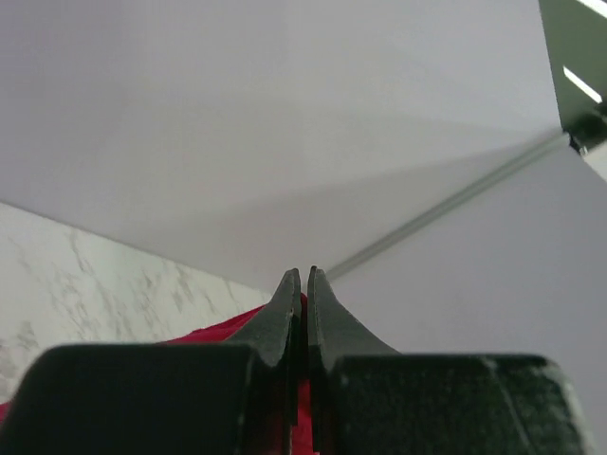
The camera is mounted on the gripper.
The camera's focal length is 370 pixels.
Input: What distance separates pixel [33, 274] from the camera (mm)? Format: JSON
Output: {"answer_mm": 645}
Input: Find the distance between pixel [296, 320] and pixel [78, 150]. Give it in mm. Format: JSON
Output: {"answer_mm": 683}
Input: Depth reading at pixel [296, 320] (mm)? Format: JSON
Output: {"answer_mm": 90}
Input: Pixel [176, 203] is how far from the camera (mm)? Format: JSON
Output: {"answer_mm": 784}
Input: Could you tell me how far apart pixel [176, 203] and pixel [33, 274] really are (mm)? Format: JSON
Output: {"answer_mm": 281}
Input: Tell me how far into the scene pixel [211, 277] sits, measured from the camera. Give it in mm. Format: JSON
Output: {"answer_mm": 1021}
